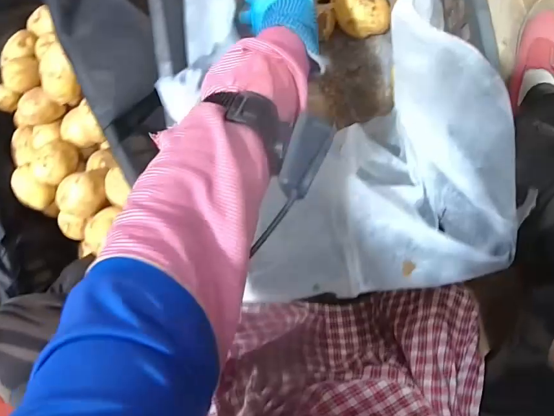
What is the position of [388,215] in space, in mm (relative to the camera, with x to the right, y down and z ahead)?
(109, 9, 382)

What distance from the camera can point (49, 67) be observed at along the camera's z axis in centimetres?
47.6

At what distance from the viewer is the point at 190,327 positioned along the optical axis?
0.204 meters

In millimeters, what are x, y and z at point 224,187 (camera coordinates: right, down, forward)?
(-35, -13, 265)

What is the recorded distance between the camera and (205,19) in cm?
40.6

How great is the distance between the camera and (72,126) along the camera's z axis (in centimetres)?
55.1

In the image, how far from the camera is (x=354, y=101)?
1.915ft

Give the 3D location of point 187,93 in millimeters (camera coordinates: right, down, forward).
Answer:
(-88, -111, 371)

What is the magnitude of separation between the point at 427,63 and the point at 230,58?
19.0 centimetres

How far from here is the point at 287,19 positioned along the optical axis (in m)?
0.372

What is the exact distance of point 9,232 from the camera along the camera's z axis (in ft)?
1.792

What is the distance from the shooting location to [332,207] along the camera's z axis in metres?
0.419

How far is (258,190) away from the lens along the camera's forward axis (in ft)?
0.928
